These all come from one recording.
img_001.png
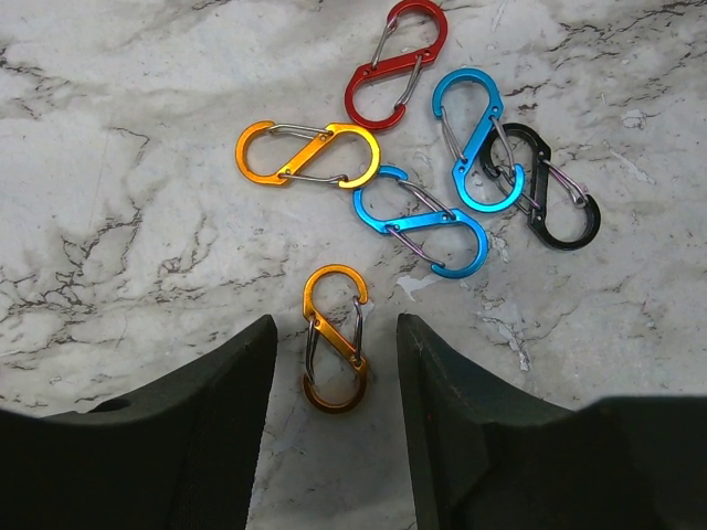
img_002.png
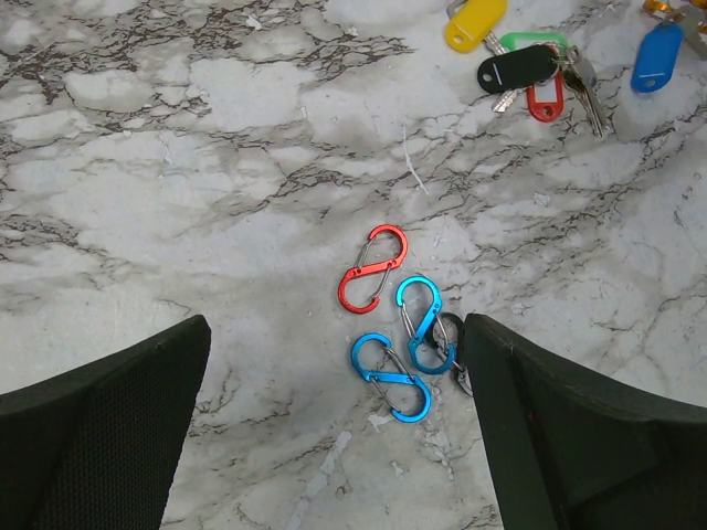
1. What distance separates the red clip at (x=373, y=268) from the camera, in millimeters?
226 mm.
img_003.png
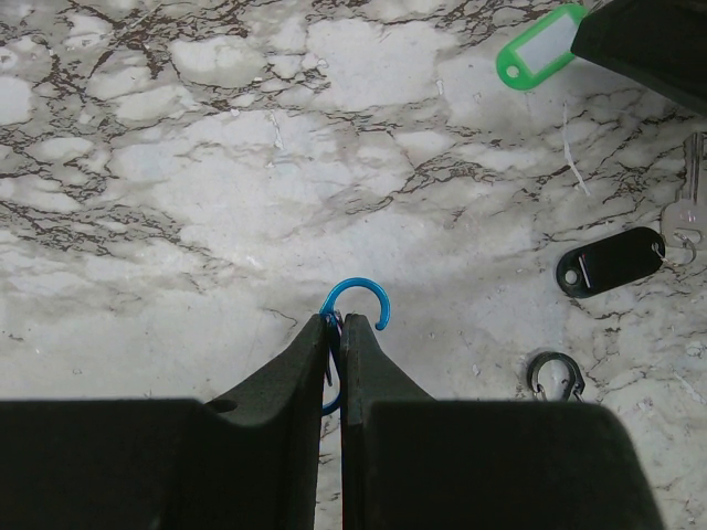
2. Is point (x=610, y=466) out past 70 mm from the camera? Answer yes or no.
No
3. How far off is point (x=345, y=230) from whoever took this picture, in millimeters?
It's 185 mm away.
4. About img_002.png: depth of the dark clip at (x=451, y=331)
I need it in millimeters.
The camera is 234 mm from the dark clip at (x=451, y=331).
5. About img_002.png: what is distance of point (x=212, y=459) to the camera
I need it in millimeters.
202 mm, roughly.
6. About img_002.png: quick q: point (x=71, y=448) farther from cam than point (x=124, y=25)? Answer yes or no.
No
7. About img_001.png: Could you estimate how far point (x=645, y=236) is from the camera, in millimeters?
That's 153 mm.
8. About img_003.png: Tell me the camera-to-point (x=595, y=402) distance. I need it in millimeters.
Roughly 187 mm from the viewpoint.
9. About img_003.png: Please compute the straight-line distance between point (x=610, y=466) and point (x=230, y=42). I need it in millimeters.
Somewhere around 205 mm.
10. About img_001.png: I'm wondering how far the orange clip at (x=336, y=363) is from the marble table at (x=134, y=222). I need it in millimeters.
I'd say 88 mm.
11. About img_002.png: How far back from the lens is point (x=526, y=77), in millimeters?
That's 258 mm.
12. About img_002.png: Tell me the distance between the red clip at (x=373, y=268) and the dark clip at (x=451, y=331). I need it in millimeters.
I'd say 55 mm.
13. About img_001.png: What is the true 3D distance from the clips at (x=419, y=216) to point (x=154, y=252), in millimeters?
95 mm or so.
